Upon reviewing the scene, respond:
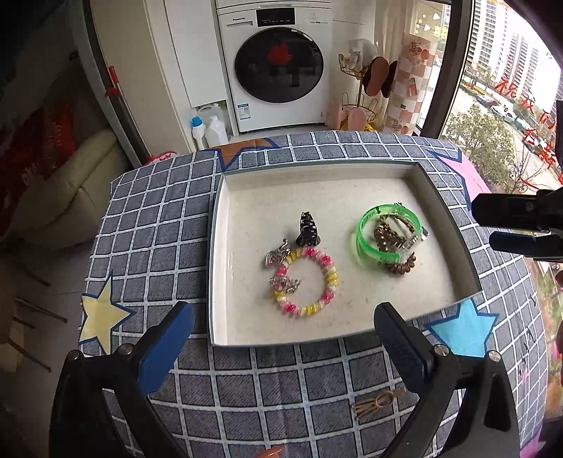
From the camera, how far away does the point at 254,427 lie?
5.86 inches

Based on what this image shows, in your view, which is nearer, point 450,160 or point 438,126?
point 450,160

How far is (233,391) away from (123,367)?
0.154 meters

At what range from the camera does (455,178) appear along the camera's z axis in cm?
30.2

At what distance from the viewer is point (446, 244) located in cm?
22.9

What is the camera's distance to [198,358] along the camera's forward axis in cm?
18.7

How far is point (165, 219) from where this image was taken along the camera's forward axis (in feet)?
0.925

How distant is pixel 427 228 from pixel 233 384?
298mm

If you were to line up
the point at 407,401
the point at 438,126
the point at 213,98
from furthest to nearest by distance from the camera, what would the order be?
the point at 213,98 → the point at 438,126 → the point at 407,401

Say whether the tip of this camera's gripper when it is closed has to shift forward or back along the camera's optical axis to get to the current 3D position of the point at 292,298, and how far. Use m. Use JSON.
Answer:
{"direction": "forward", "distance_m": 0.082}

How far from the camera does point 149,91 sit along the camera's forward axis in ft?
2.173

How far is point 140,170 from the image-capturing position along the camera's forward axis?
34.8 centimetres

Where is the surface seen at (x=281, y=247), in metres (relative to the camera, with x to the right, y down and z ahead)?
(-0.002, 0.007, 0.233)

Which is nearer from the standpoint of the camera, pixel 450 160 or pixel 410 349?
pixel 410 349

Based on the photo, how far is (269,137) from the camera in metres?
0.349

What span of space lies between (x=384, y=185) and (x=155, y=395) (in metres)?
0.402

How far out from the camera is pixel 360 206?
26.9 cm

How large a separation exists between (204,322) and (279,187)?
198 millimetres

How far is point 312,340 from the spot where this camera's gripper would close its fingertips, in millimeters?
80

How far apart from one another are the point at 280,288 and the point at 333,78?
1.328m

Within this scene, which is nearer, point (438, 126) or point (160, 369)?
point (160, 369)

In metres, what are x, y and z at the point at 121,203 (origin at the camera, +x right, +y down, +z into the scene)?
(-0.293, -0.067, 0.309)

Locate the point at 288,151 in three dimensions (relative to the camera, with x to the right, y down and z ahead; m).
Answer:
(0.008, -0.147, 0.336)

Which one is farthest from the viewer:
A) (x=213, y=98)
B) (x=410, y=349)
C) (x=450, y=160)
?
(x=213, y=98)

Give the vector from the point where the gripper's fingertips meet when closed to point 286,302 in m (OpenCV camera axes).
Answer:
(0.003, 0.026, 0.076)

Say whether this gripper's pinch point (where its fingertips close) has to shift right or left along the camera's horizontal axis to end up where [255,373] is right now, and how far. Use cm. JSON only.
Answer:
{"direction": "left", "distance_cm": 2.7}

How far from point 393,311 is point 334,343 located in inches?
4.88
